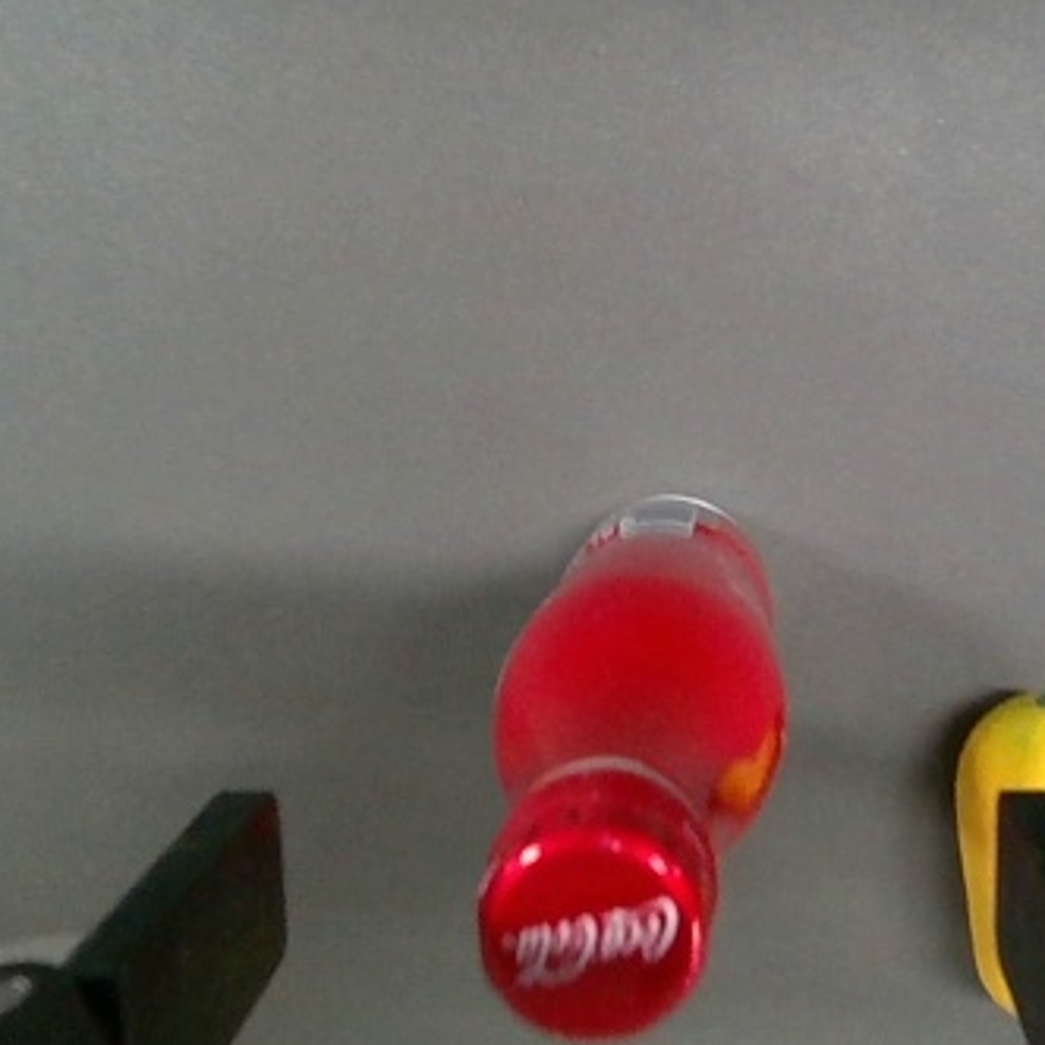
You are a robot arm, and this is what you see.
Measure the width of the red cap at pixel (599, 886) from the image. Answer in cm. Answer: 2.6 cm
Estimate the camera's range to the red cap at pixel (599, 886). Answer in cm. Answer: 13.5 cm
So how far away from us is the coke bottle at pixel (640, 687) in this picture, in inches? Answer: 7.1 in
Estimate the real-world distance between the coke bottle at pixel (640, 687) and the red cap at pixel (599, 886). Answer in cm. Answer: 4.7 cm
